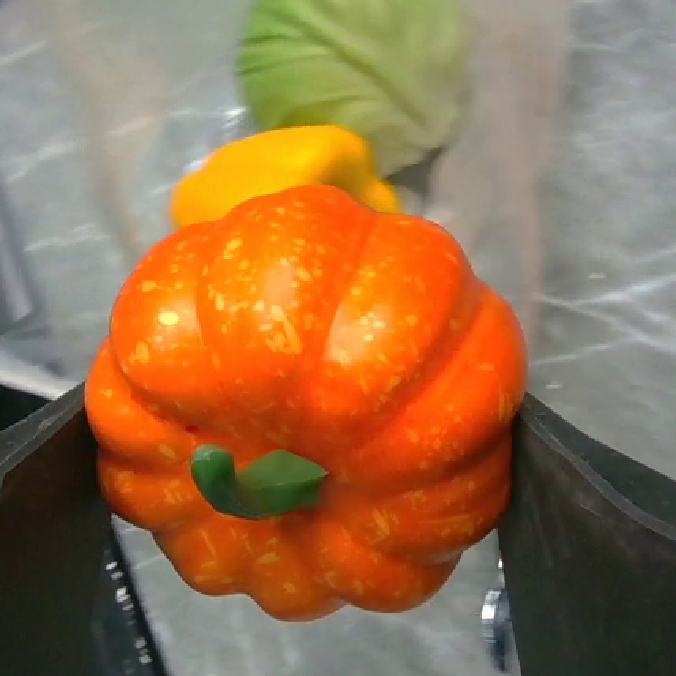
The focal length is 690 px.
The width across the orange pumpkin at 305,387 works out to 7.0 centimetres.
